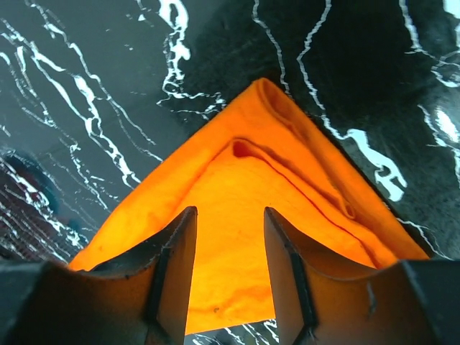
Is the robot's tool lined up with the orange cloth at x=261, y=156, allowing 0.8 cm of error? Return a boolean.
false
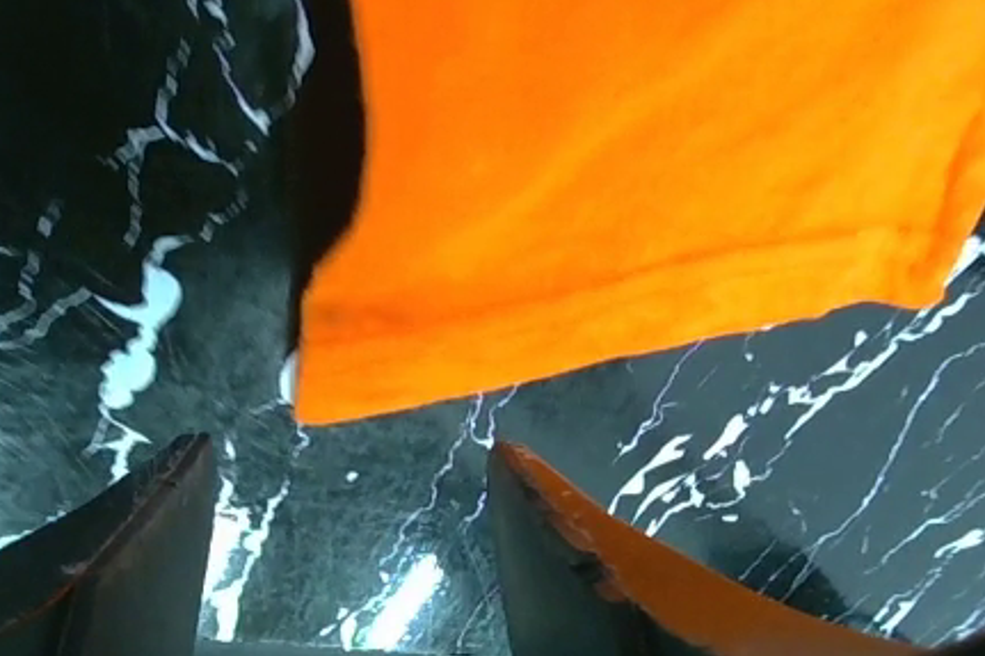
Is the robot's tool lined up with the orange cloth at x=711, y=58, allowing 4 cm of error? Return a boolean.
false
